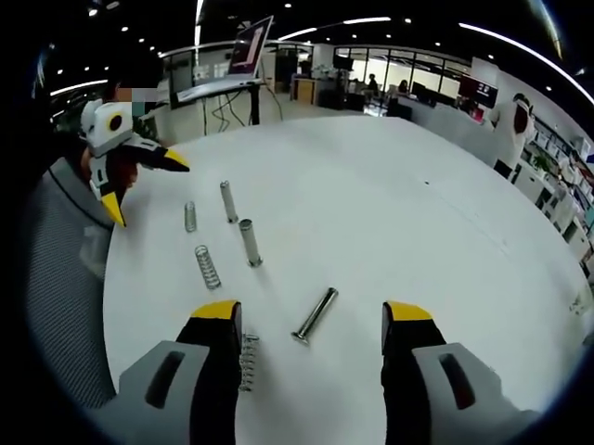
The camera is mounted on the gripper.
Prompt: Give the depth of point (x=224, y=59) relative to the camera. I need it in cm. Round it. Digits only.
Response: 348

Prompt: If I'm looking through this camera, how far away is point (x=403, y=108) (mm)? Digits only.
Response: 3286

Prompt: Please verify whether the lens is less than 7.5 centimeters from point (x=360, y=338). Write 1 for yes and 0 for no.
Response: 0

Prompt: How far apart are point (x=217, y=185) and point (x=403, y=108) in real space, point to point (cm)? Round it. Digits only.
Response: 438

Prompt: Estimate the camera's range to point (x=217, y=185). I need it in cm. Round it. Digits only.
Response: 31

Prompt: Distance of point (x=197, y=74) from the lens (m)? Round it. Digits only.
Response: 3.41

